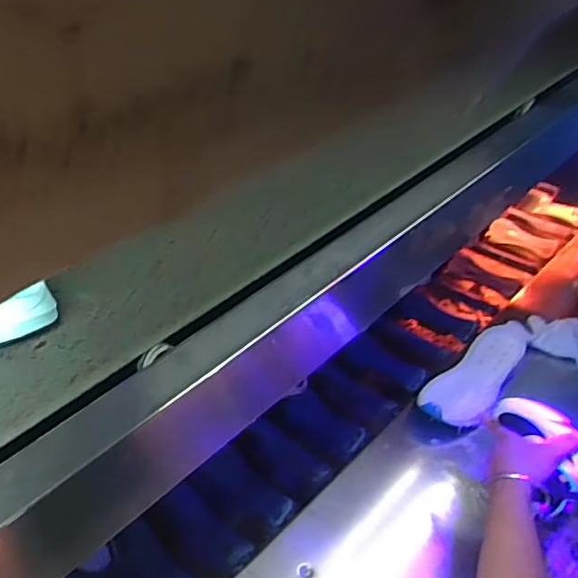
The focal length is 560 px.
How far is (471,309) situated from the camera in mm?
1437

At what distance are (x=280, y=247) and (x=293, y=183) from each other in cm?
13.3

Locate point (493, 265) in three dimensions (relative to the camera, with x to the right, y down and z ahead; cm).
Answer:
(51.5, -4.5, 159.9)

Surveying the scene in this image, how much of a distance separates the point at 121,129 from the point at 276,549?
0.70m

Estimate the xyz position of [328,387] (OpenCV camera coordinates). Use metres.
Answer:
(0.082, 0.217, 1.222)

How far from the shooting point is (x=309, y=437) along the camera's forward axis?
0.99m

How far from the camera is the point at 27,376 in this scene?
0.39m

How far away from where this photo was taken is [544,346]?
1.11m

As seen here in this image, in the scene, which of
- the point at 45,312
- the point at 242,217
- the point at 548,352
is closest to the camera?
the point at 45,312

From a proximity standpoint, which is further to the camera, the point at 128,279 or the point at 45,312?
the point at 128,279

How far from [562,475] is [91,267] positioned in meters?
0.58

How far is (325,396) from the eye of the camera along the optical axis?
1.22 m

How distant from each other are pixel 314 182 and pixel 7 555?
1.991 ft

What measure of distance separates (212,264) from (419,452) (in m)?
0.54

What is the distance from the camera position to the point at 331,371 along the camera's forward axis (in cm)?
123.7

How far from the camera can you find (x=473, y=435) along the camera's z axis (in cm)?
90.2

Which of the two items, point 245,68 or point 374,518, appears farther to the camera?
point 374,518

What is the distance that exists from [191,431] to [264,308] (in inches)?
16.28

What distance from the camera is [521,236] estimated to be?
1534 mm

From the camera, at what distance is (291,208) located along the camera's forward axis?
61.5cm

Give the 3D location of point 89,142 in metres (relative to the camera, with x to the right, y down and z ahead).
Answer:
(-0.040, -0.029, 0.114)

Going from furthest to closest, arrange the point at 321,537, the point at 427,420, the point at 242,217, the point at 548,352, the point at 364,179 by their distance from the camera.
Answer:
the point at 548,352, the point at 427,420, the point at 321,537, the point at 364,179, the point at 242,217

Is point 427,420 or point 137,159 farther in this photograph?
point 427,420
